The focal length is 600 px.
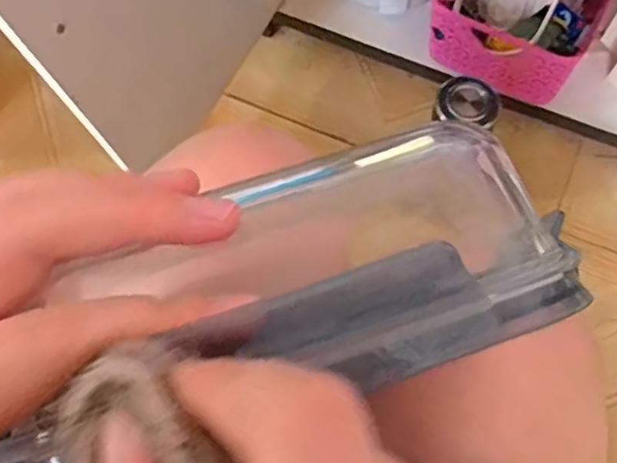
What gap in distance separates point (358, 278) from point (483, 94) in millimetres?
481

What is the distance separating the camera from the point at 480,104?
567 mm

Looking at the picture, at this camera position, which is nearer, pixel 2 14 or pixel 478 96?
pixel 2 14

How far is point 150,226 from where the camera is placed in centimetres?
14.5

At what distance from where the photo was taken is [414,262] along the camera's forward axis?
0.140 m

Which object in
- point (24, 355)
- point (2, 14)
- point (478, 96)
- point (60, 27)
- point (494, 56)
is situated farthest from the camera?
point (494, 56)

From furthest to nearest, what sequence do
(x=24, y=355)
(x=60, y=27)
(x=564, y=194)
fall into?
(x=564, y=194)
(x=60, y=27)
(x=24, y=355)

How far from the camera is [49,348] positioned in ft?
0.437

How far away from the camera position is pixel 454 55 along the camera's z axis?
2.234ft

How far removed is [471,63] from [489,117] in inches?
5.32

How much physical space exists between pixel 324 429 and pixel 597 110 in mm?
744

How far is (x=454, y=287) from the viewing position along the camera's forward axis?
0.466 ft

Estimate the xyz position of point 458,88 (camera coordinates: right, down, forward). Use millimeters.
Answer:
(146, -139, 575)

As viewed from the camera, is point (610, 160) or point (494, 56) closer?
point (494, 56)

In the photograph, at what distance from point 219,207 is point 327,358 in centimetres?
4.5

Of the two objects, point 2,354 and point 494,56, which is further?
point 494,56

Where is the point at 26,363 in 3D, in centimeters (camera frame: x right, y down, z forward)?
(-6.0, 2.8, 13.4)

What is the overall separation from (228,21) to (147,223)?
1.990 feet

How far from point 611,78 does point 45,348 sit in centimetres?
72.1

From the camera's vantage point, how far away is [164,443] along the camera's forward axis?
4.40 inches

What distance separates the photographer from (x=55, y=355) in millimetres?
132

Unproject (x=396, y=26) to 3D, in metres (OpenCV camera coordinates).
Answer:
(0.112, -0.258, 0.755)

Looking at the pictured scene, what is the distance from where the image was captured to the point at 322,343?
0.138 meters
